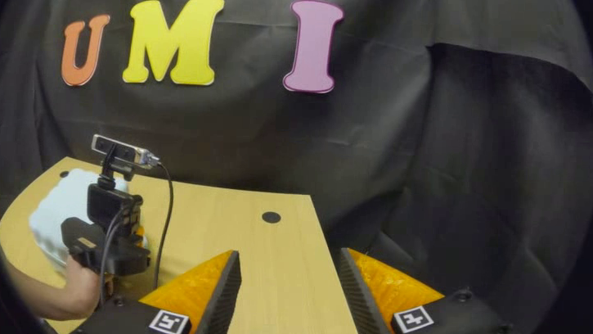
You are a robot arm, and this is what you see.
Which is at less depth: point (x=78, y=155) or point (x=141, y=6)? Point (x=141, y=6).
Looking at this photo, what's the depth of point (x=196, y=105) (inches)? 33.7 inches.
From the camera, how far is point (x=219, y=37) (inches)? 30.5 inches.
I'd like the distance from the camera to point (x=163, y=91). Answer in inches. 32.5 inches.
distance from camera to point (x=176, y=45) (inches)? 30.2 inches.
